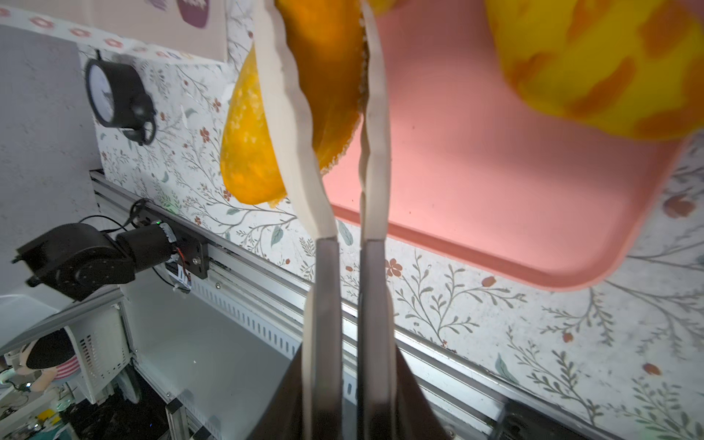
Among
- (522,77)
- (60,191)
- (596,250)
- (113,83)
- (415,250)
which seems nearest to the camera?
(522,77)

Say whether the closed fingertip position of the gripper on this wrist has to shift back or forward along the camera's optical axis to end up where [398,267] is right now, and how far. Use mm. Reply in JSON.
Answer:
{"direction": "forward", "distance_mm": 138}

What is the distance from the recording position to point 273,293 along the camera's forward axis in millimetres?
337

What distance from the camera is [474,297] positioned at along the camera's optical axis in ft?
0.67

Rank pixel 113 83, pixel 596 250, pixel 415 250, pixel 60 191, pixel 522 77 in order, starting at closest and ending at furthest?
pixel 522 77 → pixel 596 250 → pixel 415 250 → pixel 113 83 → pixel 60 191

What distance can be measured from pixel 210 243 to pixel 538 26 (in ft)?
1.40

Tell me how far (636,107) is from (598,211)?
0.206ft

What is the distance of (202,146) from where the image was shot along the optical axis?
331mm

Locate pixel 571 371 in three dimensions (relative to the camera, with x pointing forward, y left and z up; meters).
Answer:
(0.183, -0.165, -0.110)

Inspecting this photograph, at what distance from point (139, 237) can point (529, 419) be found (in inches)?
20.07

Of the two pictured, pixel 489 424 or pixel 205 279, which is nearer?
pixel 489 424

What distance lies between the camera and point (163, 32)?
214 millimetres

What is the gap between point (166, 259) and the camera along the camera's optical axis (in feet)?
1.33

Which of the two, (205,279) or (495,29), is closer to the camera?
(495,29)

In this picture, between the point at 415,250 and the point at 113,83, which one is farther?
the point at 113,83

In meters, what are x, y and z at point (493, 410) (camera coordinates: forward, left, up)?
(0.220, -0.129, -0.165)

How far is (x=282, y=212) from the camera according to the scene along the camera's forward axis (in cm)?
28.7

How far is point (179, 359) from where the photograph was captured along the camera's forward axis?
55.3 centimetres

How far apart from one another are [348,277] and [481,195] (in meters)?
0.15

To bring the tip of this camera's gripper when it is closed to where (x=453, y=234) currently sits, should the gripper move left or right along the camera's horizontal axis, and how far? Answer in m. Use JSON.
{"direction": "right", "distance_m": 0.084}

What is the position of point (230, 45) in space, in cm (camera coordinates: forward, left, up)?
(26.5, 12.8, 17.0)

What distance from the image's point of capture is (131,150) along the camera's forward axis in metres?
0.43

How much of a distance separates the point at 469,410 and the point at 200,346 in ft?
1.58

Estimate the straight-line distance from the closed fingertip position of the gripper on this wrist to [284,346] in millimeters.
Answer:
294

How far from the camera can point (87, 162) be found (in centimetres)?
54.0

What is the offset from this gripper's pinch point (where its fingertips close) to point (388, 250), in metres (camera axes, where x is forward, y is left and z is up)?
(0.138, -0.038, 0.018)

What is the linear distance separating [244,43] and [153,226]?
12.32 inches
